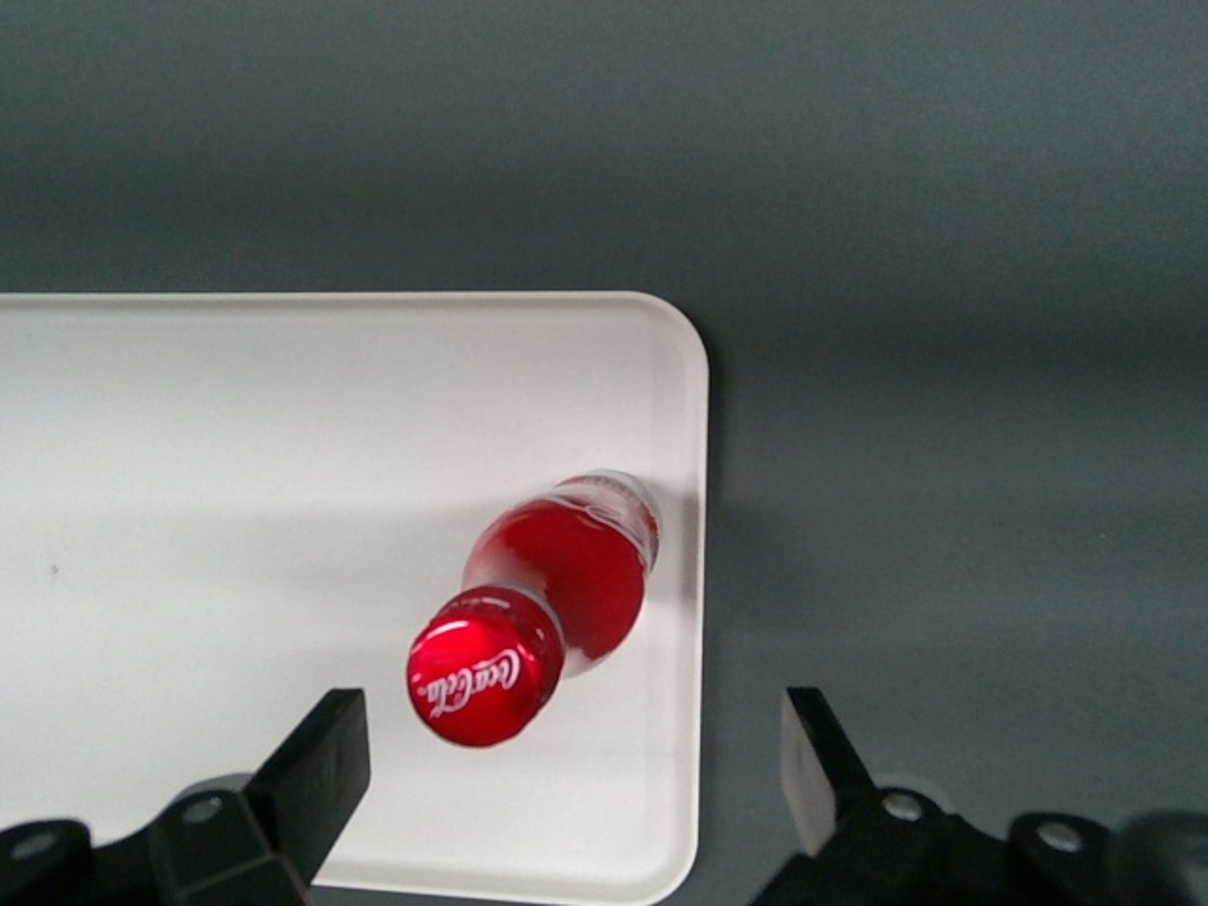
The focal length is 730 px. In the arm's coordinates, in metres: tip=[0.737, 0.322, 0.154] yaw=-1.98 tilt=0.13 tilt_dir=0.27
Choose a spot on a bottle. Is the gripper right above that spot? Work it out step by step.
Bottle: at (535, 610)
Spot straight below the gripper: (583, 664)
Gap right in the picture ≈ -0.006 m
Gap up in the picture ≈ 0.021 m
Picture right, in the arm's axes = (cos(yaw), sin(yaw)) = (cos(-1.98), sin(-1.98)) = (-0.398, -0.917)
Picture up, in the arm's axes = (-sin(yaw), cos(yaw)) = (0.917, -0.398)
Move = gap right · picture right + gap up · picture up = -0.006 · (-0.398, -0.917) + 0.021 · (0.917, -0.398) = (0.022, -0.003) m
Goal = tip + move = (0.737, 0.322) + (0.022, -0.003) = (0.759, 0.319) m
Length of the move = √(0.022² + (-0.003)²) = 0.022 m
Lined up (within 0.02 m)? 0.022 ≥ 0.02, so no
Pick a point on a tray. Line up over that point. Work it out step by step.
Tray: at (227, 472)
Spot straight below the gripper: (583, 664)
Gap right in the picture ≈ -0.183 m
Gap up in the picture ≈ 0.043 m
Picture right, in the arm's axes = (cos(yaw), sin(yaw)) = (cos(-1.98), sin(-1.98)) = (-0.398, -0.917)
Picture up, in the arm's axes = (-sin(yaw), cos(yaw)) = (0.917, -0.398)
Move = gap right · picture right + gap up · picture up = -0.183 · (-0.398, -0.917) + 0.043 · (0.917, -0.398) = (0.112, 0.151) m
Goal = tip + move = (0.737, 0.322) + (0.112, 0.151) = (0.849, 0.473) m
Length of the move = √(0.112² + 0.151²) = 0.188 m
Lined up already (within 0.02 m)? 0.188 ≥ 0.02, so no
